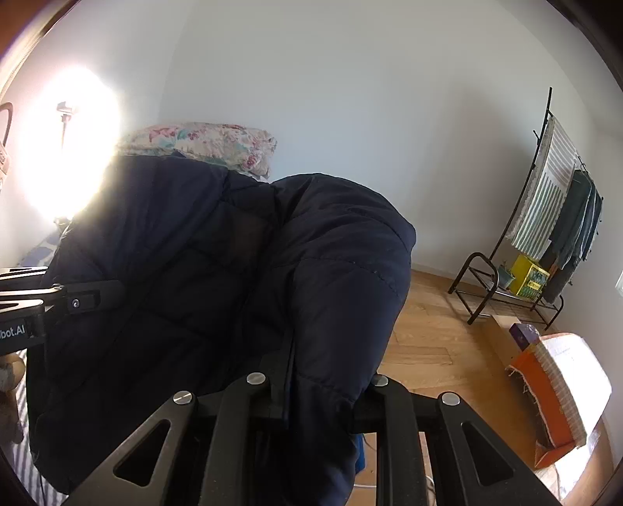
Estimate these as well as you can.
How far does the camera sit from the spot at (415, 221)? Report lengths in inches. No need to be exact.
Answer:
57 inches
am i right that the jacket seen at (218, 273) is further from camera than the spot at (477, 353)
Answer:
No
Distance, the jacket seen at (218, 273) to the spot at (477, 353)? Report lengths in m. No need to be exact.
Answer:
1.37 meters
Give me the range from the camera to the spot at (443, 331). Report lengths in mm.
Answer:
1090 millimeters
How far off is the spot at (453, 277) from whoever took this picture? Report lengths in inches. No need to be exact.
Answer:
66 inches
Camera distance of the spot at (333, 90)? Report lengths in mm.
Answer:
1066 millimeters
